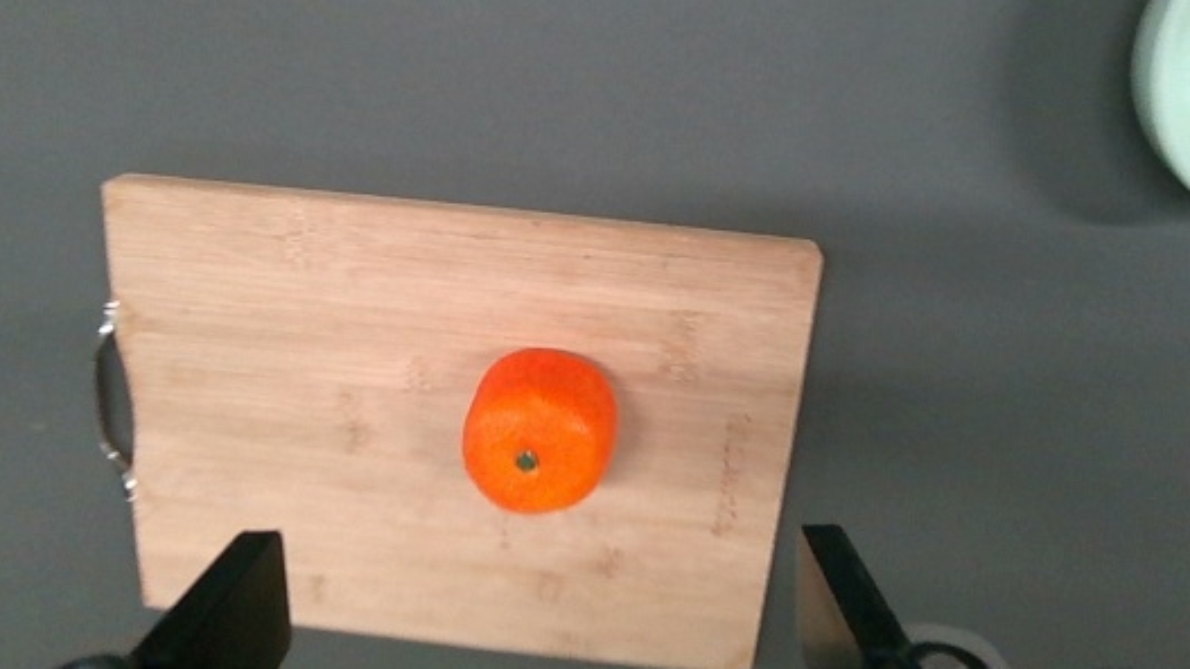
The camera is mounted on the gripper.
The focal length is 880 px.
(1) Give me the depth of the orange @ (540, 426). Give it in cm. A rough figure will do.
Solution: 36 cm or so.
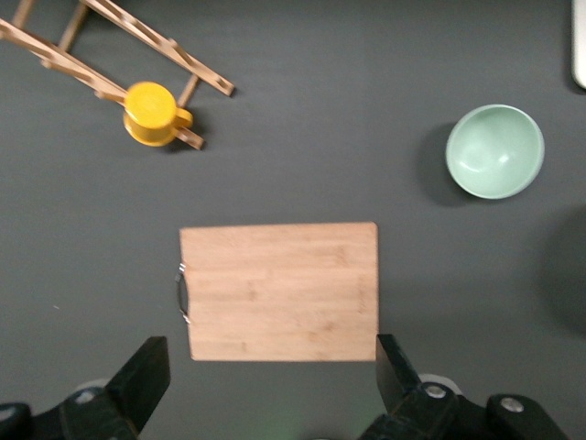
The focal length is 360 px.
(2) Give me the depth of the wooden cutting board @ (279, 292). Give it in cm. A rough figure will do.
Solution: 61 cm or so.
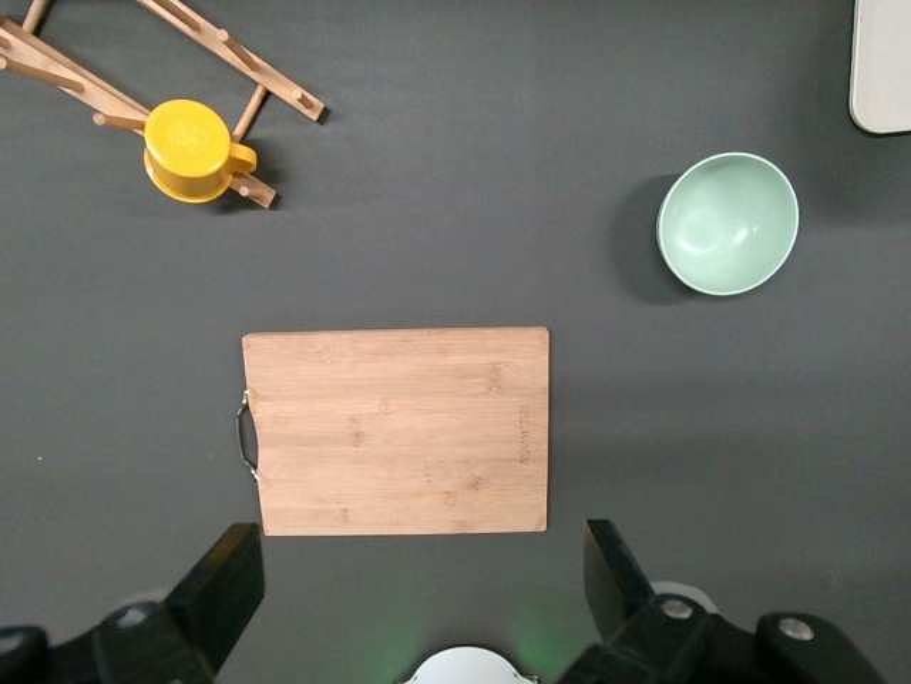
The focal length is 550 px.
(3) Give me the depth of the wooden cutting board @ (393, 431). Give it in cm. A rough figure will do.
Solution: 62 cm or so.
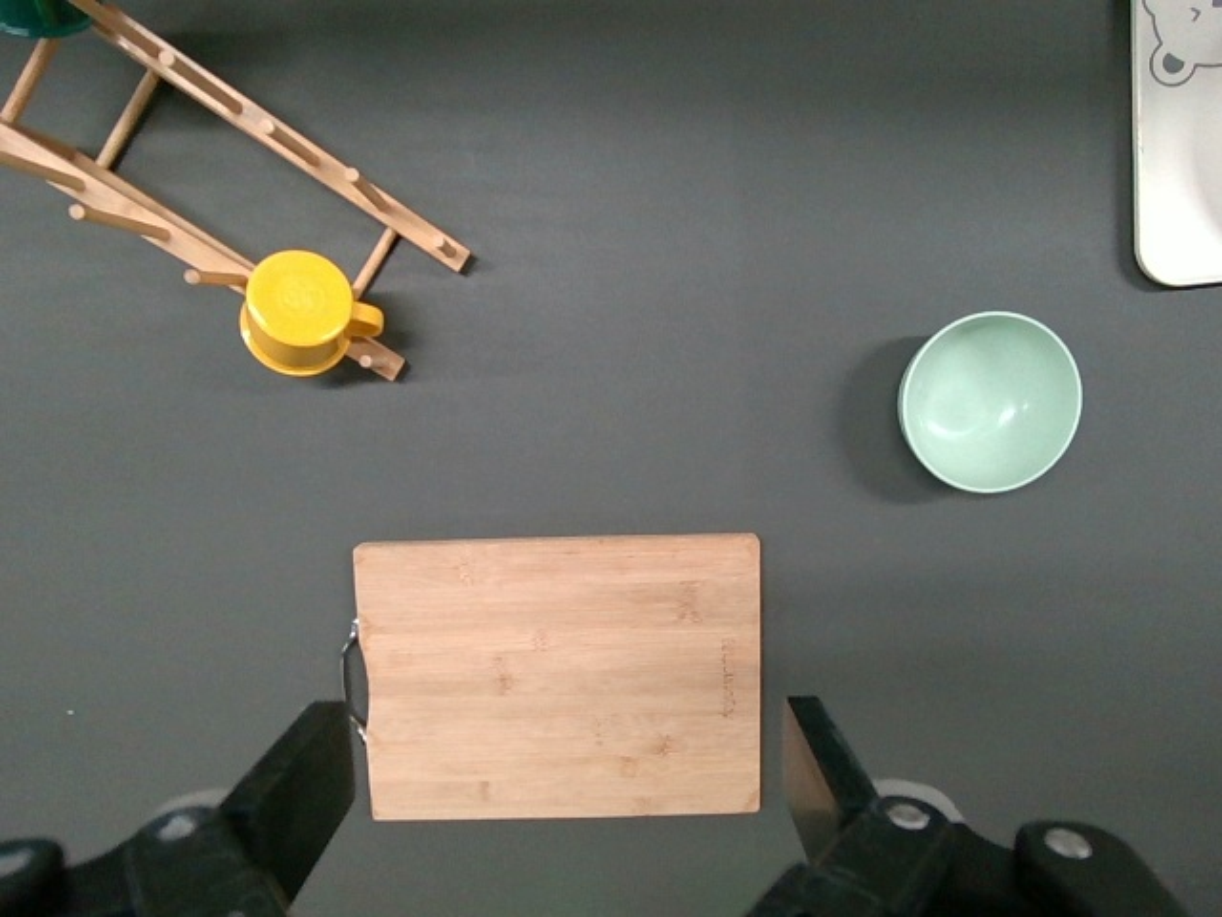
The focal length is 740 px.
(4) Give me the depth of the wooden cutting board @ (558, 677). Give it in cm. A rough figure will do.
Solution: 61 cm or so.
